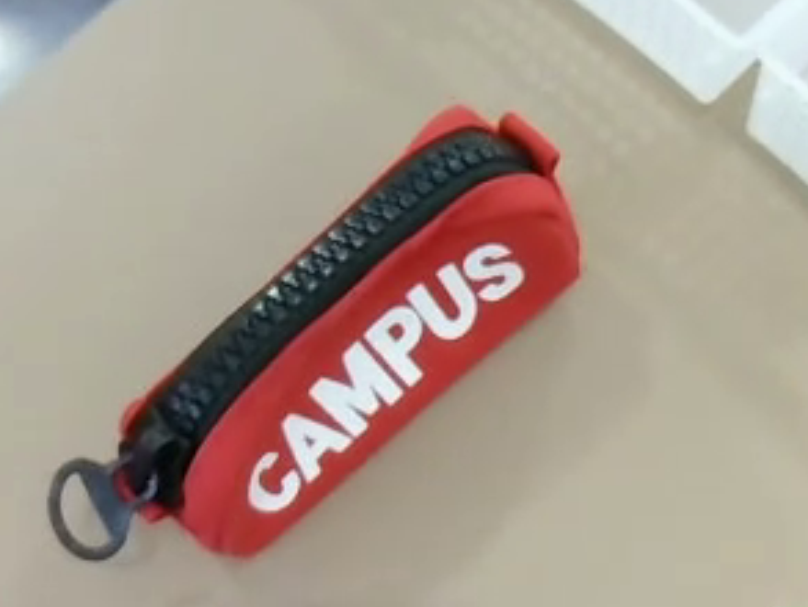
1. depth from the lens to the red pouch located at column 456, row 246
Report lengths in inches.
15.2 in
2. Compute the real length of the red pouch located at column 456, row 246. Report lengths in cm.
21.0 cm
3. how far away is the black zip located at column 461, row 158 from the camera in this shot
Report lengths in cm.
37.1 cm
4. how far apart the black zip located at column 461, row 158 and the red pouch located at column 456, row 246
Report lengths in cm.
3.5 cm
